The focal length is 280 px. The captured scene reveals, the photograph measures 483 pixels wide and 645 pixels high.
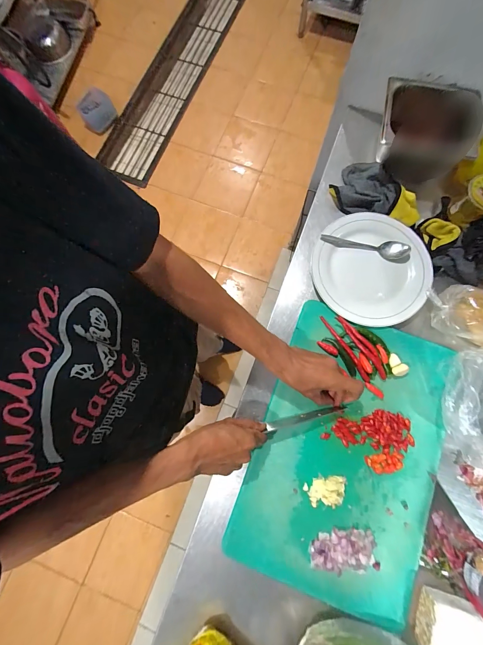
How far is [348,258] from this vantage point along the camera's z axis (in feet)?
1.79

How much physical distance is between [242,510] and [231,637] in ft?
0.54

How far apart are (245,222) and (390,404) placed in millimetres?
1193

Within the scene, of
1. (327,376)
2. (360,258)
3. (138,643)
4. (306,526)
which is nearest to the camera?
(327,376)

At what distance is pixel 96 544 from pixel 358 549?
4.192 feet

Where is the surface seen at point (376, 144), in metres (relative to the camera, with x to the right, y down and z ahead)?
(0.275, -0.365, 0.539)

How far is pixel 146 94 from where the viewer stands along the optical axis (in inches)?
63.10

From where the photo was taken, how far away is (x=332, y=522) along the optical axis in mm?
477

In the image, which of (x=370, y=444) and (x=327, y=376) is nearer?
(x=327, y=376)

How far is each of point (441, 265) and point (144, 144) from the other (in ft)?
6.01

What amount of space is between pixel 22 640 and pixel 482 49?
2267 millimetres

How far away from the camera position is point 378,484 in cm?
48.0

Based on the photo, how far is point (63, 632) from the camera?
1.25 meters

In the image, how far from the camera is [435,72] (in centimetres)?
47.5

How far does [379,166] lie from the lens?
55.4 cm

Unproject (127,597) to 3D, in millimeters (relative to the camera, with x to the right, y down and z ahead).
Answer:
(-457, 1099, 1263)

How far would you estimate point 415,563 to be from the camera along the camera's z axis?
0.46 metres

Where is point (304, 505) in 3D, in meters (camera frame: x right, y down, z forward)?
(0.106, 0.293, 0.488)

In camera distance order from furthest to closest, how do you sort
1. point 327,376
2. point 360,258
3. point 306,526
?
point 360,258, point 306,526, point 327,376

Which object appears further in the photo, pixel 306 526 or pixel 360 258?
pixel 360 258

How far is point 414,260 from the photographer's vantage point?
52.2cm

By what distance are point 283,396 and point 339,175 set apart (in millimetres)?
476
